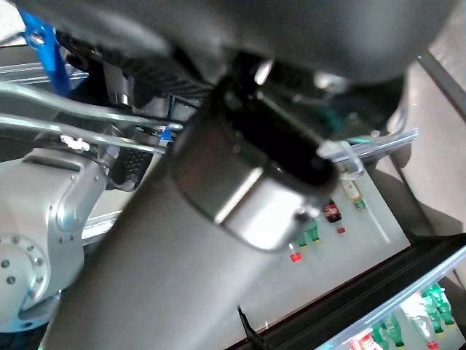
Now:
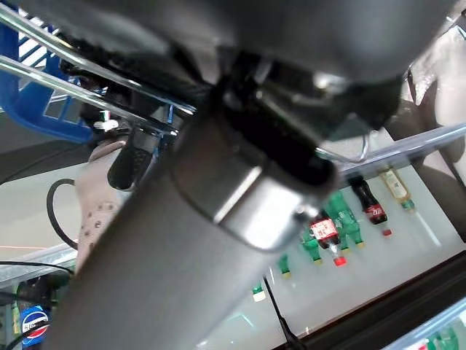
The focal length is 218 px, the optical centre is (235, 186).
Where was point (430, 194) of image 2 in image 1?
[380, 195]
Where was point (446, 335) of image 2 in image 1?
[390, 324]
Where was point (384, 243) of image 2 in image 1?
[338, 240]
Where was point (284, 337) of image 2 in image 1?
[244, 333]
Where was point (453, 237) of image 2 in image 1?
[400, 234]
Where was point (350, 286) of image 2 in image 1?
[307, 280]
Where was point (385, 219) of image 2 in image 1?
[340, 218]
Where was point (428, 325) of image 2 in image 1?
[373, 314]
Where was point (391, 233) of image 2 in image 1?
[344, 231]
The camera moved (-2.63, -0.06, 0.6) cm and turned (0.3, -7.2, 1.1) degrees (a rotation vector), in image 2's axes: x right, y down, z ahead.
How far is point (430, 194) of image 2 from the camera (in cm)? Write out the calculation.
Match in image 1: (380, 195)
Lens distortion: small
With the camera's turn undone = (380, 195) rotated by (-0.3, 7.2, -1.1) degrees = (424, 194)
Parallax in x = 424 - 430 = -6 px, too small to triangulate
Depth by eye: about 85.8 cm
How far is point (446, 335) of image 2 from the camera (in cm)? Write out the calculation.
Match in image 1: (390, 324)
Lens distortion: too large to triangulate
Depth by eye: about 50.8 cm
